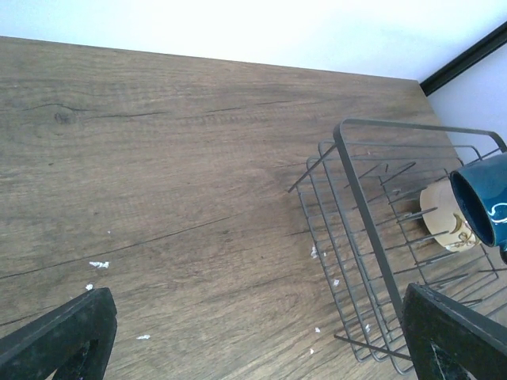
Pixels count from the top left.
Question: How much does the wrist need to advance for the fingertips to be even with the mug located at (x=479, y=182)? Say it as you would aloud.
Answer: two hundred twenty millimetres

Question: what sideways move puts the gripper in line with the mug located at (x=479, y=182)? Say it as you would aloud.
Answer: right by two hundred twenty-nine millimetres

